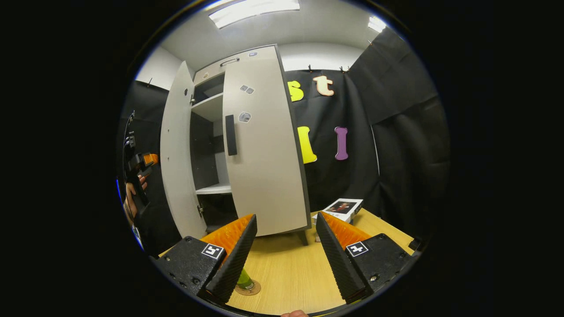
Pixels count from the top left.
Question: Check which of the spot at [317, 206] and the spot at [284, 156] is farther from the camera. Use a full sentence.
Answer: Of the spot at [317, 206] and the spot at [284, 156], the one with the larger depth is the spot at [317, 206].

Question: what is distance of the spot at [186, 207] to the camera
Use a full sentence.
Answer: The camera's distance to the spot at [186, 207] comes out to 43 cm.

Question: Distance from camera to the spot at [300, 234]: does it exceed 78 cm? Yes or no?
Answer: no

Question: Estimate depth: the spot at [381, 160]. Use a full sentence.
Answer: The spot at [381, 160] appears at a camera distance of 81 cm.

Question: Estimate depth: the spot at [360, 205]. Use a full sentence.
Answer: From the lens, the spot at [360, 205] is about 50 cm away.

Question: Quick one: depth of the spot at [187, 125]? Use a full sentence.
Answer: The depth of the spot at [187, 125] is 48 cm.

Question: Measure how far the spot at [284, 156] and the spot at [360, 205] are from each other. Use a full sentence.
Answer: The estimated distance from the spot at [360, 205] to the spot at [284, 156] is 43 cm.

